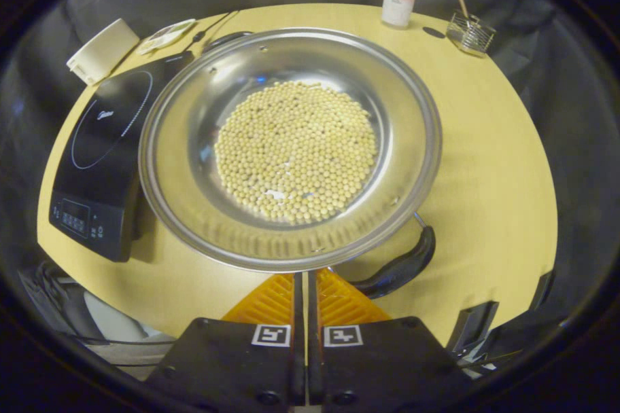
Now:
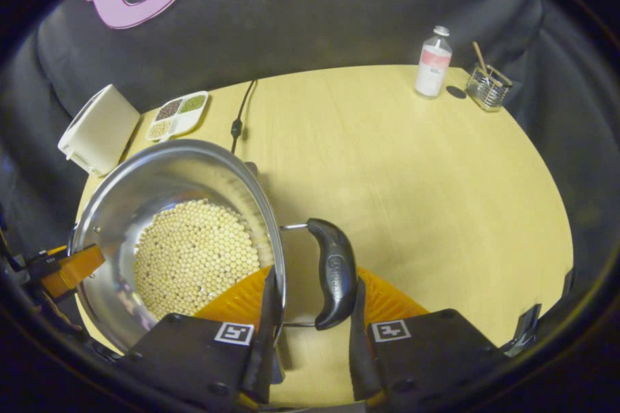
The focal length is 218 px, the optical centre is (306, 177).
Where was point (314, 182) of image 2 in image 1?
hidden
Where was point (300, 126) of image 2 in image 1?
hidden
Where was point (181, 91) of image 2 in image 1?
[176, 20]
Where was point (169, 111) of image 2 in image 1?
[161, 33]
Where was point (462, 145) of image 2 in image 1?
[414, 64]
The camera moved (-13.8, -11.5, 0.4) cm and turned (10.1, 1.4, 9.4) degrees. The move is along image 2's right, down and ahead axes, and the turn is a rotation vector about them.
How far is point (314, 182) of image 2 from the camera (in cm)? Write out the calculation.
Match in image 1: hidden, so can't triangulate
Depth ≈ 29.5 cm
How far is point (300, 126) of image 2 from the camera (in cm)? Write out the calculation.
Match in image 1: hidden, so can't triangulate
Depth ≈ 36.0 cm
